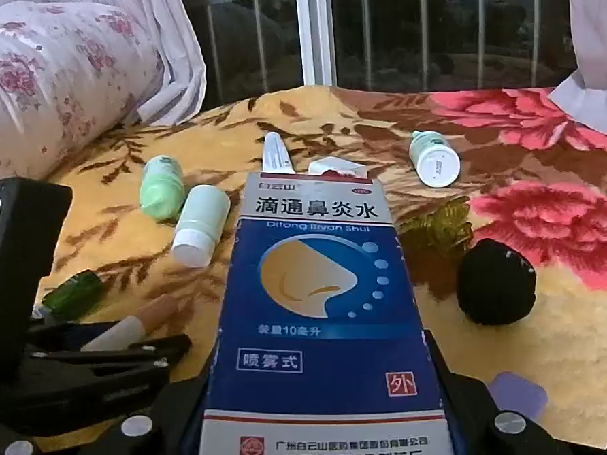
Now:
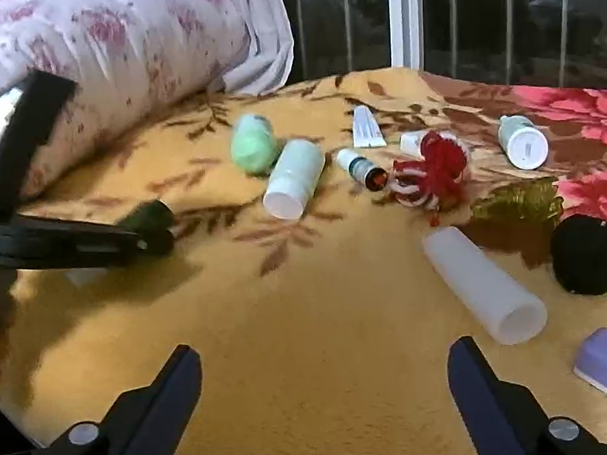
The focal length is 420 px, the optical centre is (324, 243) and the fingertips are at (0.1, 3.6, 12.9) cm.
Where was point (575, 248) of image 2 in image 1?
[479, 283]
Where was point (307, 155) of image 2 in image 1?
[210, 201]
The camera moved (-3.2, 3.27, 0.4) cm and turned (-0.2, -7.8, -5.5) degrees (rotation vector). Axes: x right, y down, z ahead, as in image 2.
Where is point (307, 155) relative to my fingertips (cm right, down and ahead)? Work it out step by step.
In image 1: (210, 201)
Lens distortion: small
Corrected for the turn = (210, 201) rotated by (0.2, 7.8, 5.5) degrees = (274, 193)
Shift in y = 193 - 155 = 38 px
Pixels from centre = 193 - 243 = -50 px
Depth = (focal length × move down - pixels from centre × move ahead) / shift = (420 × 3.27 - (-50) × 0.4) / 38 = (1373.4 - (-20)) / 38 = 1393.4 / 38 = 36.7 cm
Right of the camera ≈ -1.6 cm
Down from the camera ≈ -7.8 cm
From the fingertips = (right, down, depth) - fingertips = (-1.6, -7.8, 36.7) - (0.1, 3.6, 12.9) = (-1.7, -11.4, 23.8) cm
Between the fingers? no
